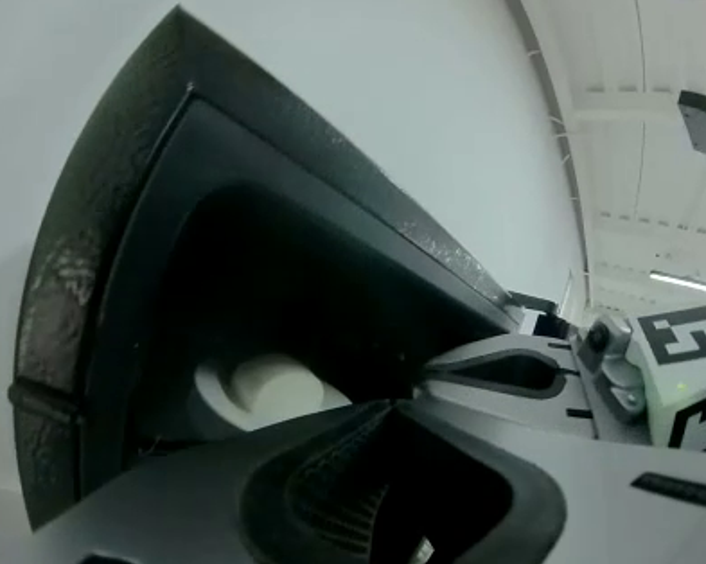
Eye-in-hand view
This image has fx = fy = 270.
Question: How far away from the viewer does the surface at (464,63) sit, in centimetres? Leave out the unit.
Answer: 75.9

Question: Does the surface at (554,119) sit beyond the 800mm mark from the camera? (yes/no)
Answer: Yes.

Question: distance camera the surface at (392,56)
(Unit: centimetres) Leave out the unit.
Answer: 58.6

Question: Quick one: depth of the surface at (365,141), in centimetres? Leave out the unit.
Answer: 61.3

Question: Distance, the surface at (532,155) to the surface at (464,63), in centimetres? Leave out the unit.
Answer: 81.2

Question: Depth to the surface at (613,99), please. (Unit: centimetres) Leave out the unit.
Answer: 101.9

